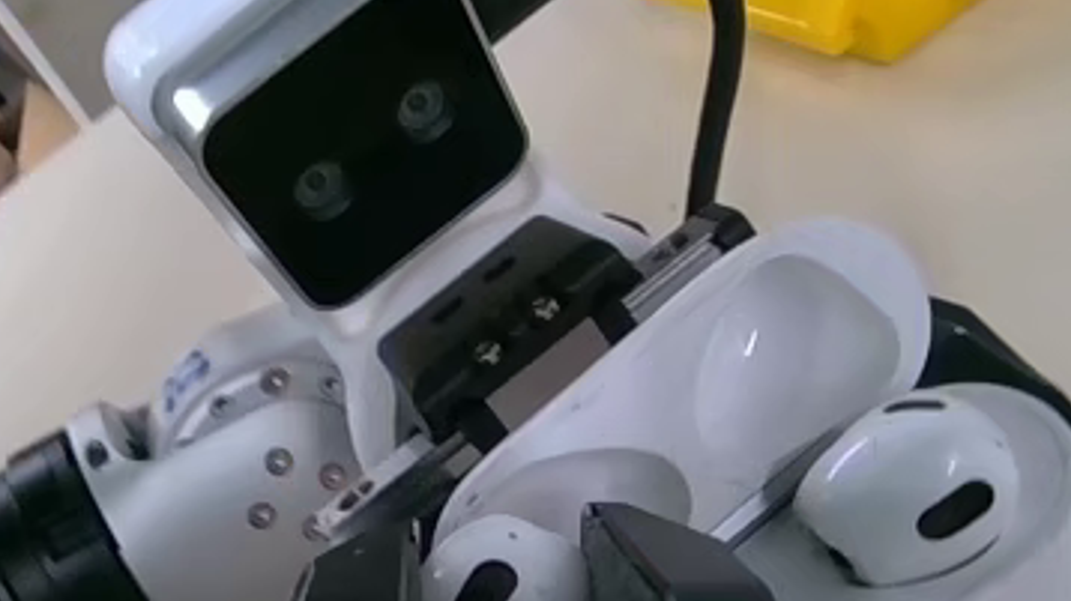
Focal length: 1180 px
- If a hook dragged the earbuds at (x=907, y=491) horizontally until it lined up with the picture's centre, would it move right or left?
- left
- A vertical line starts at the photo's centre and slides sideways. To cross the earbuds at (x=907, y=491) before reaching a side edge, which way should it slide, left or right?
- right
